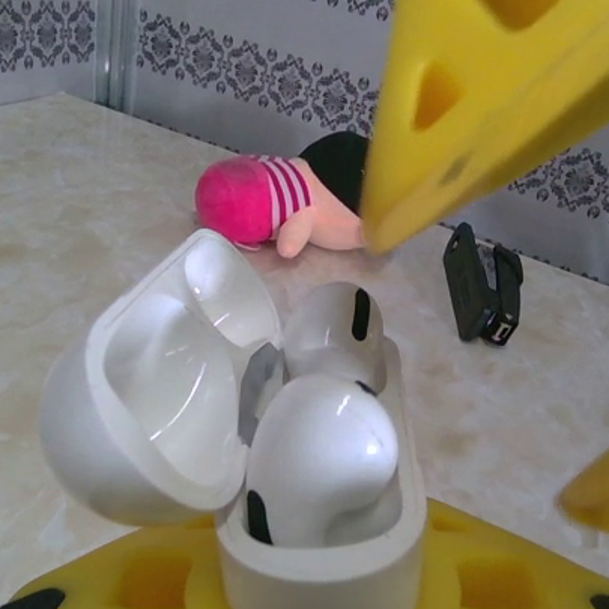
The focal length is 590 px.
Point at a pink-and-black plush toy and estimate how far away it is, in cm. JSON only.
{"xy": [298, 200], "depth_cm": 47.7}
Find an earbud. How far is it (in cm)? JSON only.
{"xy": [322, 459], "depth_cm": 6.1}
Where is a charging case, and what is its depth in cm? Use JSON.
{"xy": [142, 441], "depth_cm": 5.2}
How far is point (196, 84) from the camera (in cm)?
76.0
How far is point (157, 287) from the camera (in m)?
0.074
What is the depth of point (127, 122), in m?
0.685
